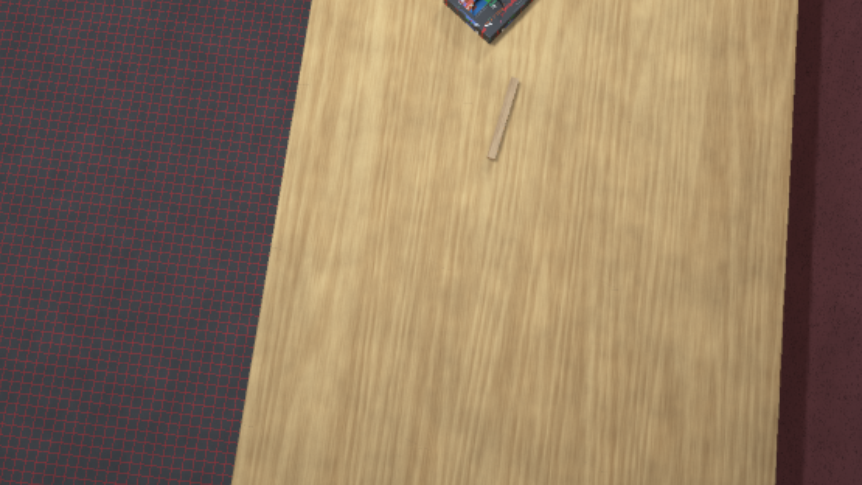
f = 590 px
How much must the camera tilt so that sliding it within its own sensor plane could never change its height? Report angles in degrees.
Approx. 6°.
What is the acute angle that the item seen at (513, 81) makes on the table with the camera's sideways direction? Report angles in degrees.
Approx. 73°.
